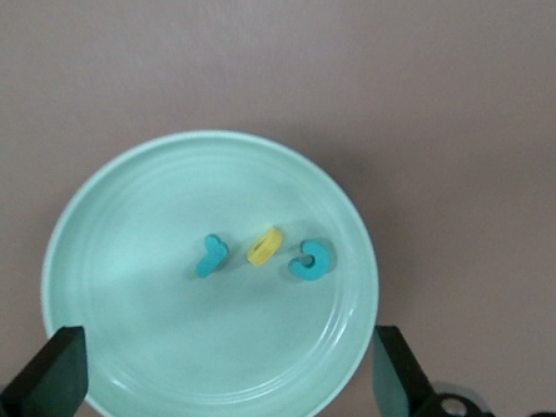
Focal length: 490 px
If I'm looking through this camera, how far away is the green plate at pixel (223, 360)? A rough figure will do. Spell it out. Three hundred seven millimetres.
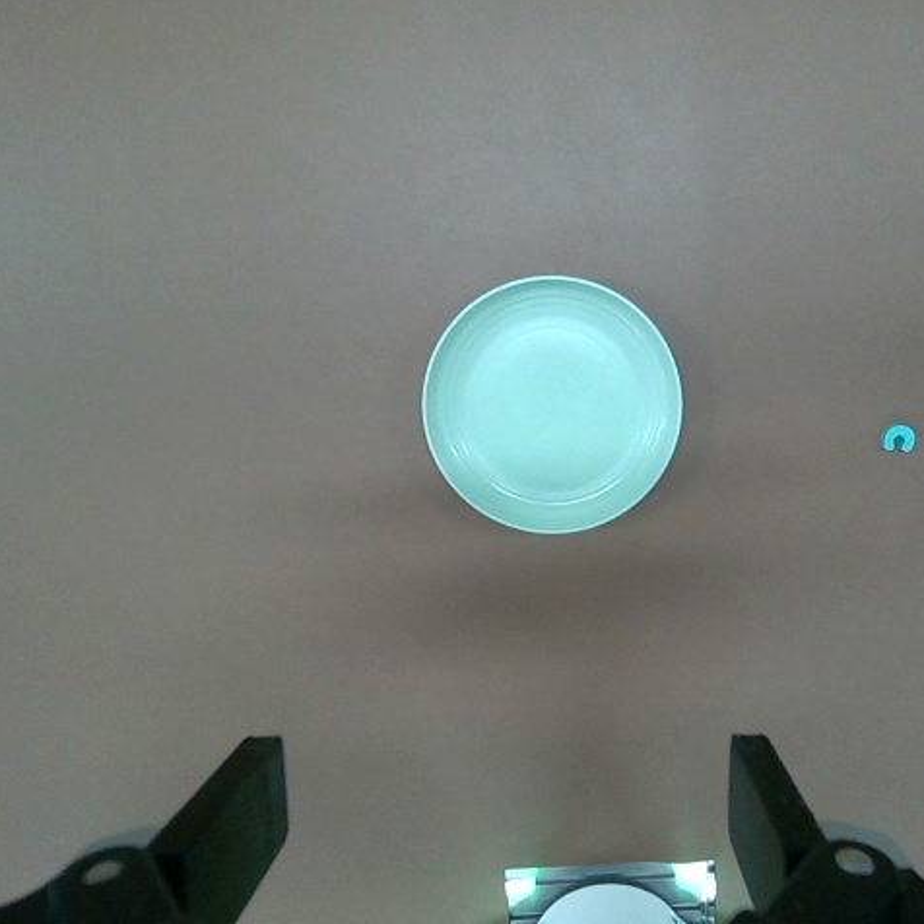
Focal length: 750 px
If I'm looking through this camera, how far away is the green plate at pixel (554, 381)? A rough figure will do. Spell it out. Five hundred eighty-two millimetres.
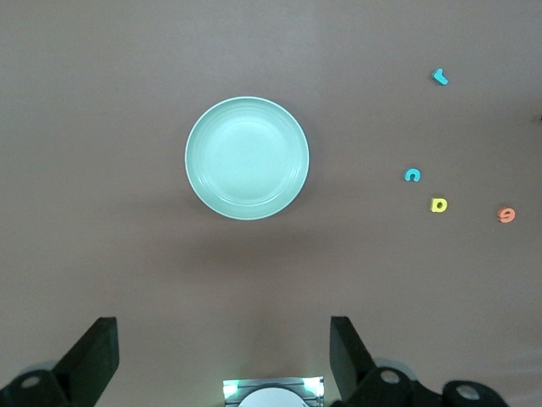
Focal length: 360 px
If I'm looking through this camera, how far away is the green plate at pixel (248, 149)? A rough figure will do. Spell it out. Five hundred eighty-three millimetres.
